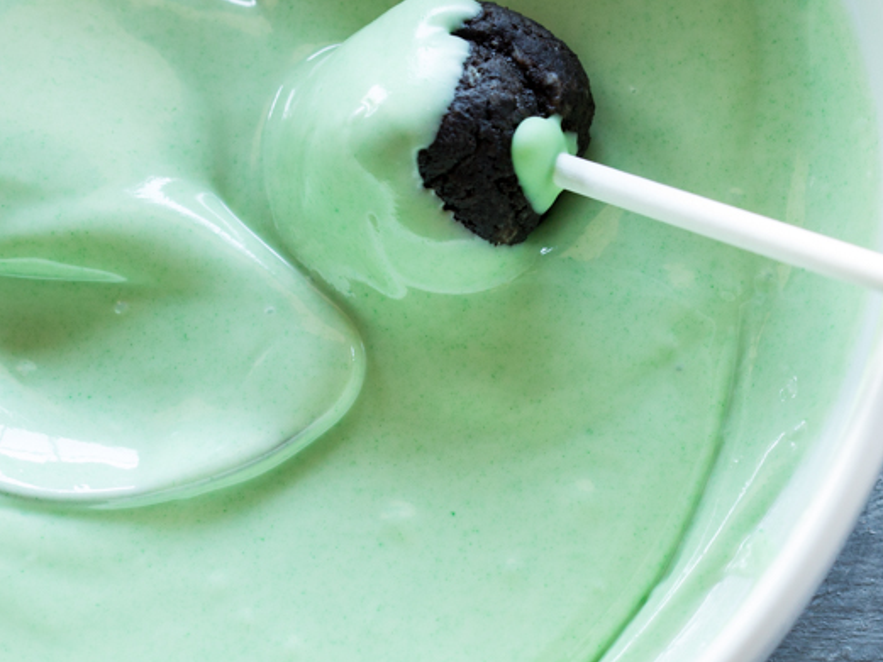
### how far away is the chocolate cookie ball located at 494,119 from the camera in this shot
around 31.8 centimeters

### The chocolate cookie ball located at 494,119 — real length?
around 3.2 centimeters

